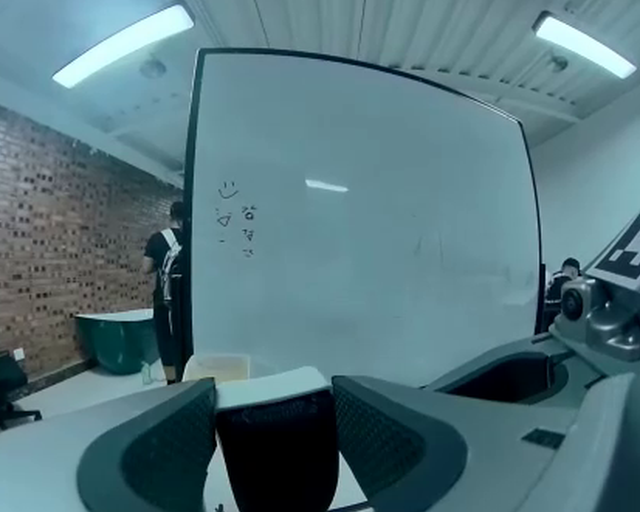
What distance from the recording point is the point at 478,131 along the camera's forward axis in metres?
0.675

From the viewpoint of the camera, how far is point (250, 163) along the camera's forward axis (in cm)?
46.5

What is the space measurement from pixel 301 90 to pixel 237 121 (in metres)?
0.180

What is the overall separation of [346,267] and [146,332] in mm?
2383

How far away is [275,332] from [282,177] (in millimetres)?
332

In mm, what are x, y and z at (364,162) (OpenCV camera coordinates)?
(111, -222, 542)

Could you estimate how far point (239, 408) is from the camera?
0.266ft

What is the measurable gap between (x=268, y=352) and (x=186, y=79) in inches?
103.88

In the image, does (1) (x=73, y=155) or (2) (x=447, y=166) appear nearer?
(2) (x=447, y=166)

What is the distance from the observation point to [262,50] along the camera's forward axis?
48.3cm

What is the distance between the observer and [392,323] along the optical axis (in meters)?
0.550

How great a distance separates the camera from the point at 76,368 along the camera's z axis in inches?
56.98

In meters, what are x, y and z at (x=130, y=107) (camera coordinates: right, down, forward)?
(-2.077, -1.745, 1.874)

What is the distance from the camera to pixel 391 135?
0.569m

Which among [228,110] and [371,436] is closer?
[371,436]

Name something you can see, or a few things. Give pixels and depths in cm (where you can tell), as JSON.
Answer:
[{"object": "person", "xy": [166, 278]}, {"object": "eraser", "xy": [276, 466], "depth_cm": 8.3}]

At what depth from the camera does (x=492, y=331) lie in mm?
658
